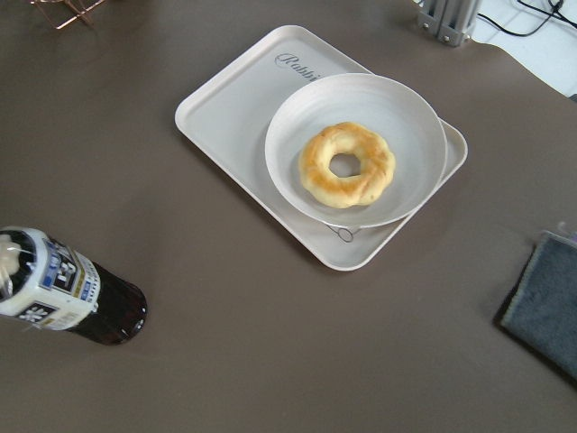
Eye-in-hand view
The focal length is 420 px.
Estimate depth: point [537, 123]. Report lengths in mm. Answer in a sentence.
In camera coordinates, point [537, 123] has a depth of 482 mm.
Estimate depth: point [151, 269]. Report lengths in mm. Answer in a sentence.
In camera coordinates, point [151, 269] has a depth of 454 mm.
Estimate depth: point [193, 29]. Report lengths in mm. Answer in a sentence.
In camera coordinates, point [193, 29] has a depth of 600 mm.
